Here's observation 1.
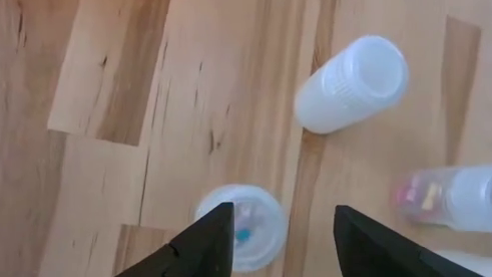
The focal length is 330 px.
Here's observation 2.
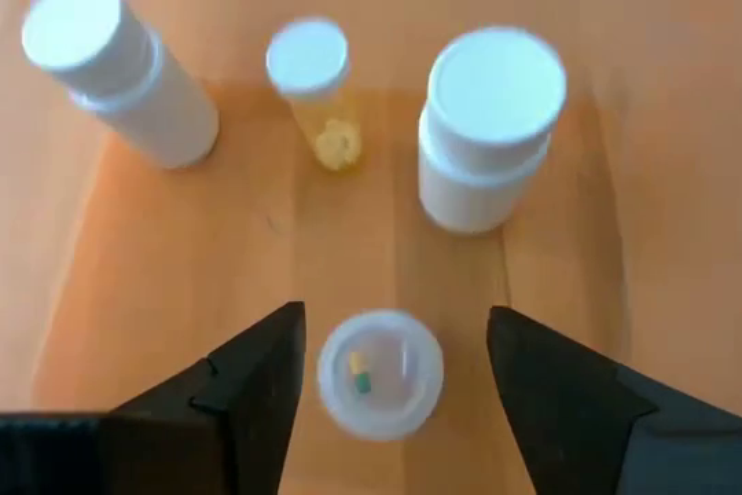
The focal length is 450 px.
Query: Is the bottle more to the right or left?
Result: left
